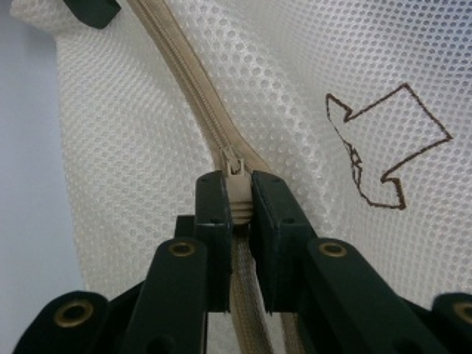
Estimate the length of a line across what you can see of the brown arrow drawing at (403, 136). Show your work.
Physical size ≈ 4.6 cm
Edges: (349, 158), (440, 121)
Size in the image = √((440 − 349)² + (158 − 121)²) = 98 px
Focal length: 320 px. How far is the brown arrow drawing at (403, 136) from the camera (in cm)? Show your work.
Distance = focal length × physical size / size in the image = 320 × 4.6 / 98 = 15.0 cm
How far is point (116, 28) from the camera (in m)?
0.15
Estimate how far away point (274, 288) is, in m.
0.07
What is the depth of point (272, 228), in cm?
7.4
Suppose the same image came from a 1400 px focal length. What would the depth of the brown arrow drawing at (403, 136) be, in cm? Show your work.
Distance = focal length × physical size / size in the image = 1400 × 4.6 / 98 = 65.7 cm
